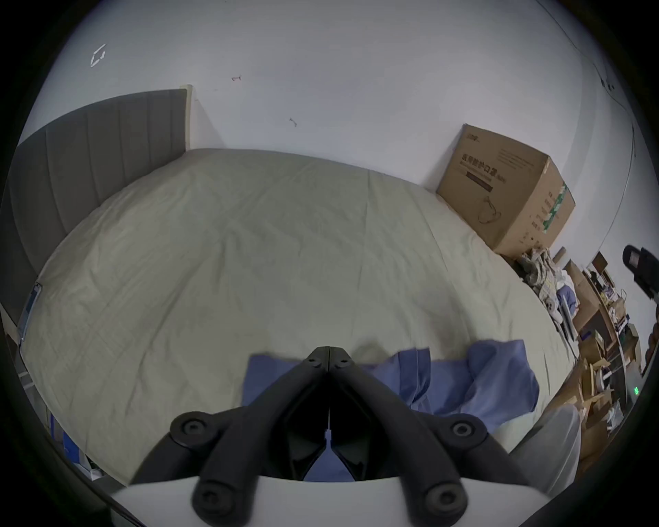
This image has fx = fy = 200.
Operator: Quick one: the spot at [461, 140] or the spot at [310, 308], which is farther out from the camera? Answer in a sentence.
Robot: Of the spot at [310, 308] and the spot at [461, 140], the one with the larger depth is the spot at [461, 140].
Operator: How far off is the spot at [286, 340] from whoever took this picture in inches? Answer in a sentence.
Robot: The distance from the camera to the spot at [286, 340] is 8.5 inches.
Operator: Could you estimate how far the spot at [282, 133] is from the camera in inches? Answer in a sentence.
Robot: The spot at [282, 133] lies at roughly 33.0 inches from the camera.
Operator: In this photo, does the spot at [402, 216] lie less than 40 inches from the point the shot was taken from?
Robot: yes
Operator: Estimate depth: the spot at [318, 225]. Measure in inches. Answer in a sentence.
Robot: The spot at [318, 225] sits 16.3 inches from the camera.
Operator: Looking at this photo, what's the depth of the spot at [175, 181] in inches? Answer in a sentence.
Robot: From the lens, the spot at [175, 181] is about 17.9 inches away.
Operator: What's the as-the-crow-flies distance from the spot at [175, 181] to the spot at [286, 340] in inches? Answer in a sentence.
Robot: Between the spot at [175, 181] and the spot at [286, 340], the distance is 24.2 inches.
